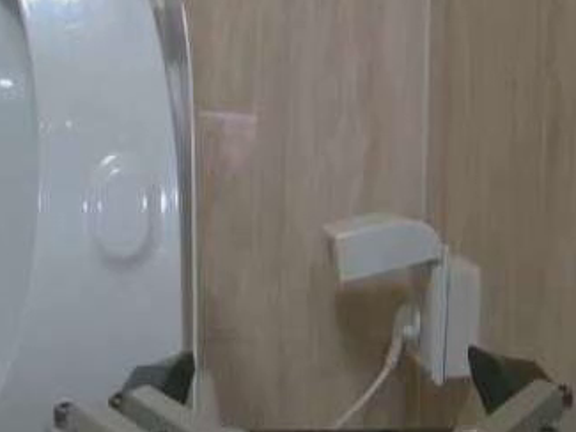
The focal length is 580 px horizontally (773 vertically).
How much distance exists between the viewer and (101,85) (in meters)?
0.34

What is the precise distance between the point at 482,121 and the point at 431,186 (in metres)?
0.12

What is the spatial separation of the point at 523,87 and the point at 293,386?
13.97 inches

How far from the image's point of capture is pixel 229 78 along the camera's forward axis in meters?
0.67

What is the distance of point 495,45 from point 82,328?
45.3cm

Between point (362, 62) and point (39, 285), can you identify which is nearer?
point (39, 285)

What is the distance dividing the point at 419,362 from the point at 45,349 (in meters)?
0.38

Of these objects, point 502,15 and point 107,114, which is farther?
point 502,15

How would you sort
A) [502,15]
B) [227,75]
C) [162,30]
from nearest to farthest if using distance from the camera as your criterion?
[162,30], [502,15], [227,75]

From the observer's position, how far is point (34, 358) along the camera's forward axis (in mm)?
307

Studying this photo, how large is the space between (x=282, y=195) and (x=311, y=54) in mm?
135

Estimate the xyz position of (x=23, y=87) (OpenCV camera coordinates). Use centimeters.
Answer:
(-18.1, -6.6, 40.0)

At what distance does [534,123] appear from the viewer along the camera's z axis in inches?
20.02

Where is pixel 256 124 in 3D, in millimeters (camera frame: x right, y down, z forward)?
(-37, -81, 677)

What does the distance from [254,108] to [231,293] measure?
0.16 metres

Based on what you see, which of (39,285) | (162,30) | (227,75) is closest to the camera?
(39,285)

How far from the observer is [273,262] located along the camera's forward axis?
67.7cm

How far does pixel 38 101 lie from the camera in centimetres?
33.4

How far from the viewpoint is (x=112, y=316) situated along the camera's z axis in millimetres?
313

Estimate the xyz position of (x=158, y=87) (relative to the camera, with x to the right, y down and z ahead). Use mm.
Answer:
(-77, -58, 347)

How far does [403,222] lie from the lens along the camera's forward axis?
1.739 ft

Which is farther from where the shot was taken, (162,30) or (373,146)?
(373,146)

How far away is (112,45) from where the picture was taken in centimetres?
34.9
